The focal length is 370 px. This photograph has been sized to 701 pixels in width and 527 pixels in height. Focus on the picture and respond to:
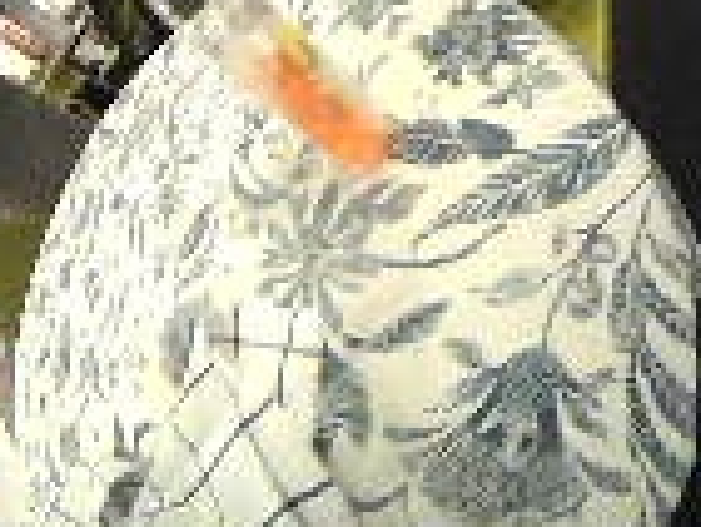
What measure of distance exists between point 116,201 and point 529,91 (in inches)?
20.24

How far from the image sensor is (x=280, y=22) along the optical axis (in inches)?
6.08

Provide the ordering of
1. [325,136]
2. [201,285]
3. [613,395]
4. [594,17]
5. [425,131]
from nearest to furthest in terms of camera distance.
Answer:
[613,395] < [325,136] < [425,131] < [201,285] < [594,17]

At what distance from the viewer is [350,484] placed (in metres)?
0.20

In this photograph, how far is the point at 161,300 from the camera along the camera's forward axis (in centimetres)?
33.9

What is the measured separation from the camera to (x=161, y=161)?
412 millimetres

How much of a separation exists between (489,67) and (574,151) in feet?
0.25

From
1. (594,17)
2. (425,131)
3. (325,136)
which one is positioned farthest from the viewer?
(594,17)

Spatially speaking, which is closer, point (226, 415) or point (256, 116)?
point (226, 415)

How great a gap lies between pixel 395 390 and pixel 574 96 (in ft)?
0.59

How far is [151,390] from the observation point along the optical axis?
1.038 ft

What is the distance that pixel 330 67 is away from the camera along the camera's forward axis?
182 mm

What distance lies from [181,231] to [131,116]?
1.114 ft

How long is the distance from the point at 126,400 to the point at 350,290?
0.27 meters

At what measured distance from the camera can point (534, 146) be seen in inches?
7.10

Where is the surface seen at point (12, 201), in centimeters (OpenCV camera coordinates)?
(-139.3, -15.0, 118.1)

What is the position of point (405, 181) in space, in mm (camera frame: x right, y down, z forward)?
(34, -48, 222)

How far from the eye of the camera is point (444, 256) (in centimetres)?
20.0

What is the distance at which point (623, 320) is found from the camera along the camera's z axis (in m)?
0.15

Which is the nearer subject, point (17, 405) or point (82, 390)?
point (82, 390)

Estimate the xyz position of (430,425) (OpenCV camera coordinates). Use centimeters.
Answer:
(3.9, 8.2, 18.7)

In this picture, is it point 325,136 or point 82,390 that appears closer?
point 325,136

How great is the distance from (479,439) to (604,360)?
6.5 cm
